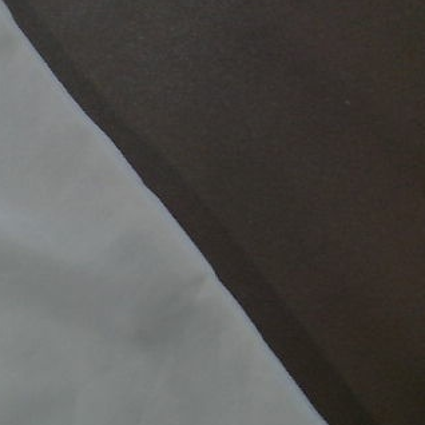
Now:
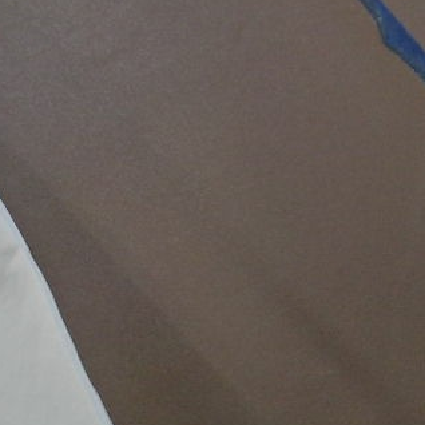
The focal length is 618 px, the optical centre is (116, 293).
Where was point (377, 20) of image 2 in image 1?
out of view
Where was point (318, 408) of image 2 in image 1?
out of view
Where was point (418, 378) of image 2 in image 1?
out of view
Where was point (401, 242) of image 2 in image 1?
out of view
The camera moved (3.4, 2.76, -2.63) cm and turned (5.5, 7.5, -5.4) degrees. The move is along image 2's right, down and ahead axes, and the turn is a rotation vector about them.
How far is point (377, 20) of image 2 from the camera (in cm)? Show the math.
Same point in image 1: out of view, so can't triangulate
Depth by eye ≈ 22.4 cm
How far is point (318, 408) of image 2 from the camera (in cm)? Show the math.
Same point in image 1: out of view, so can't triangulate
Depth by eye ≈ 19.7 cm
